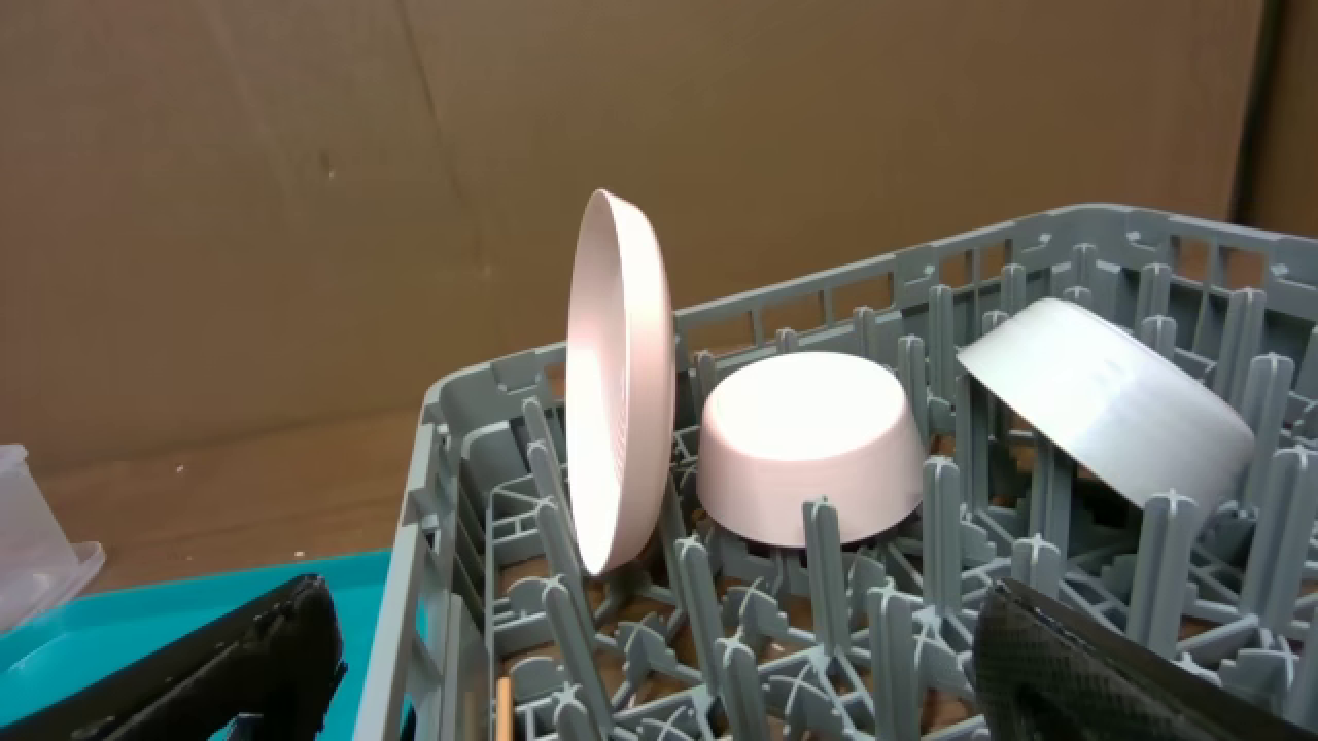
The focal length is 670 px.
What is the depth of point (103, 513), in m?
0.574
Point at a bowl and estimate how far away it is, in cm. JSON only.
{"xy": [808, 422], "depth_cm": 30.6}
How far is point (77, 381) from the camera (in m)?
0.631
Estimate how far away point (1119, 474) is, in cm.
24.3
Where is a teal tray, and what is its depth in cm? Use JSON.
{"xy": [108, 628], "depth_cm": 41.9}
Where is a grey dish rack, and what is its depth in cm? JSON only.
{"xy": [449, 630], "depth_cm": 28.1}
